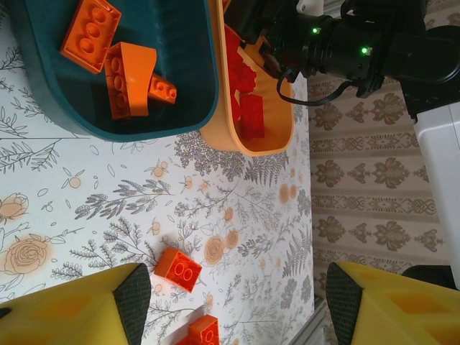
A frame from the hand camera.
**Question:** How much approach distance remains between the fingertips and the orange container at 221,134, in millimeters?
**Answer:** 246mm

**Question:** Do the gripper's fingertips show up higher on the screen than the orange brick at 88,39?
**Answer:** No

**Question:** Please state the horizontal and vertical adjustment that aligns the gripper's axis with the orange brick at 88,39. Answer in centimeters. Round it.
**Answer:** 12cm to the left, 7cm up

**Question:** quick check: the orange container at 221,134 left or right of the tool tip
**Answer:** Left

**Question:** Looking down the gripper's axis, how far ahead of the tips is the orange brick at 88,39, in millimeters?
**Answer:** 189mm

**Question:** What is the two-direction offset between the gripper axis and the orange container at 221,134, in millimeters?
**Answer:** 16mm to the left, 31mm down

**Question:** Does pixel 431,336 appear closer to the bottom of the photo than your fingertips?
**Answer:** Yes

